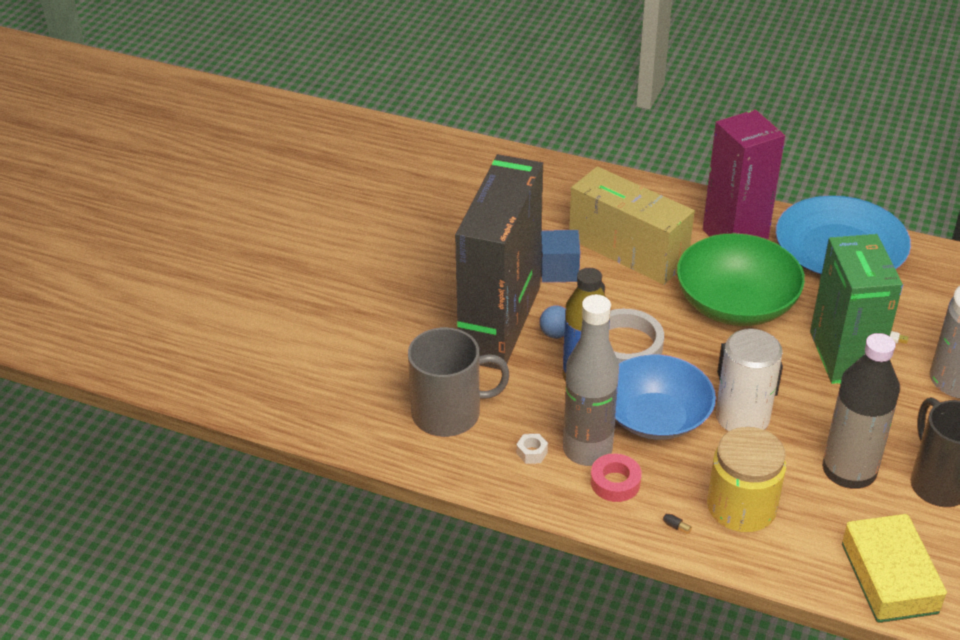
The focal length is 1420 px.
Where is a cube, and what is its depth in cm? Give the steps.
Pixel: (560, 255)
Edge pixels: (560, 230), (560, 281)
Span in the image = 281 - 230 = 51 px
True span: about 6.9 cm
Distance = focal length * true span / span in the image = 1420 * 6.9 / 51 = 192.1 cm
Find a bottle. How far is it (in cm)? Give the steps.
Pixel: (862, 416)
Edge pixels: (836, 404), (892, 418)
Span in the image = sqrt((892 - 836)^2 + (418 - 404)^2) = 58 px
True span: about 6.3 cm
Distance = focal length * true span / span in the image = 1420 * 6.3 / 58 = 154.2 cm
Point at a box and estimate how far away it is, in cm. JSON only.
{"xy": [853, 300], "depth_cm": 169.5}
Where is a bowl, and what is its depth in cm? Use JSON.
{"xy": [662, 396], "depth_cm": 177.0}
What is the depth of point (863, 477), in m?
1.648
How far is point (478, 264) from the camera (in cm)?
170.5
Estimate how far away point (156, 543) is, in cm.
278.0
